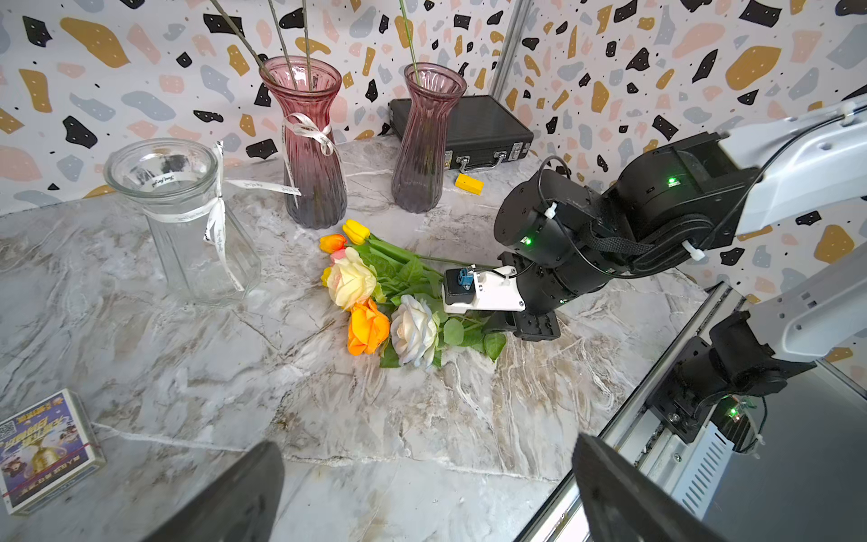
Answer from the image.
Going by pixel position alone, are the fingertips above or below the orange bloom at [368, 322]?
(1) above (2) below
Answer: 2
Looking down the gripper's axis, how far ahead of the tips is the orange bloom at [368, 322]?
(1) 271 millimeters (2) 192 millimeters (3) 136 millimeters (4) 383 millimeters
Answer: 1
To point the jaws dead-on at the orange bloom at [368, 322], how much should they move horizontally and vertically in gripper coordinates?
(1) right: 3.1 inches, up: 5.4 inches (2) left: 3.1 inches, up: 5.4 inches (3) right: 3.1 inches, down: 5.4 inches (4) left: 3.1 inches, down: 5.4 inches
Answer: 4
